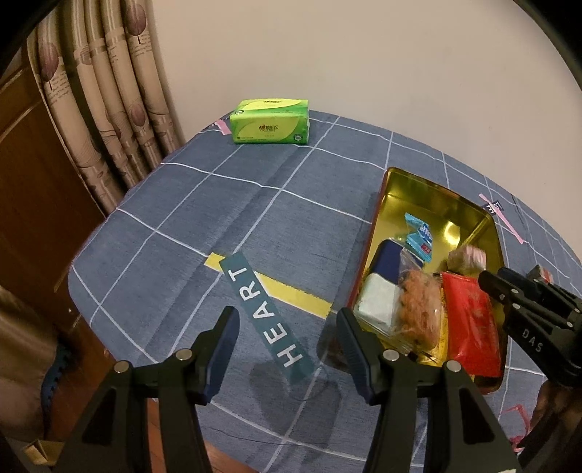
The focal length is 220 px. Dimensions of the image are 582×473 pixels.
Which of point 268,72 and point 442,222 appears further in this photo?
point 268,72

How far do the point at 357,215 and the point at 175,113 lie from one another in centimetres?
77.9

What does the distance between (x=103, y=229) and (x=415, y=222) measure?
44.5 centimetres

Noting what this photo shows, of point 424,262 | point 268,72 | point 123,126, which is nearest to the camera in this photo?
point 424,262

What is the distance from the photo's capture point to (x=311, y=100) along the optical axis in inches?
17.29

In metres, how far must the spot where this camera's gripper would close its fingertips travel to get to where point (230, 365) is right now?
0.09

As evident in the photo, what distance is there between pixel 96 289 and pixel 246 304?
208mm

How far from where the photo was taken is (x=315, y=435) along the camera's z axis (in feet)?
0.45

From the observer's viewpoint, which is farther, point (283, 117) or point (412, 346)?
point (283, 117)

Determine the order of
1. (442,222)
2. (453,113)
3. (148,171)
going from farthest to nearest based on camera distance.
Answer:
(148,171) > (453,113) > (442,222)

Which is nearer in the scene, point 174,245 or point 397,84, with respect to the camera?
point 174,245

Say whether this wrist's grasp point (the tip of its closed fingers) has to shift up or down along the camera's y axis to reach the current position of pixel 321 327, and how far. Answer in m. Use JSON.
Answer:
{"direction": "down", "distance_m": 0.034}

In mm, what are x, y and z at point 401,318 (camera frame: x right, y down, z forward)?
(86, 51, 148)

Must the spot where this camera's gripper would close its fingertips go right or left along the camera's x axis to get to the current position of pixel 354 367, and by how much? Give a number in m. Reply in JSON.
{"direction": "right", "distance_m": 0.027}

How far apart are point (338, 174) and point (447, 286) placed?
8.56 inches

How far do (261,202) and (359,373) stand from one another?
24.0 cm

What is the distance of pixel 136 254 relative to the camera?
0.24 m

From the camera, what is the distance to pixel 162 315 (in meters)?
0.20

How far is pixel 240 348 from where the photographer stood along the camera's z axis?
0.18 metres

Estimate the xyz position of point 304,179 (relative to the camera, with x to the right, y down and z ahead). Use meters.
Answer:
(0.024, -0.100, 0.302)

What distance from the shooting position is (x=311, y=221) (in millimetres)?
260

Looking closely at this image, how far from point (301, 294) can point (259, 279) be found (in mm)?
43

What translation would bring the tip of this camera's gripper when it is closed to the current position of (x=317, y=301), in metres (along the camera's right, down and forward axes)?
(0.029, 0.013, 0.076)

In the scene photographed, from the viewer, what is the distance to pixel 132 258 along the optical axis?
0.770 feet

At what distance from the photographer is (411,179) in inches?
9.86

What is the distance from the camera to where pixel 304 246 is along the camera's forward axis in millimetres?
240

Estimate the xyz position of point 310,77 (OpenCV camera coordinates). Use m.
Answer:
(0.053, -0.396, 0.394)
